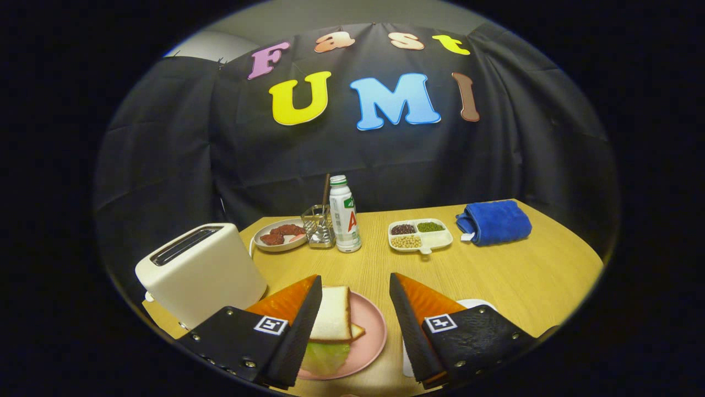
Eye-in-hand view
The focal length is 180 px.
The photo places the folded blue cloth near column 494, row 221 at a depth of 352 mm.
The pink plate near column 370, row 331 sits 191 mm from the camera.
Measured point to point, the white bottle near column 345, row 215 and the pink plate near column 370, row 331 are 285 mm apart.
Of the white bottle near column 345, row 215 and the wooden table near column 495, row 275, the one nearer the lens is the wooden table.
The z-distance from the camera to the small plate near column 264, row 247 is 455 mm.
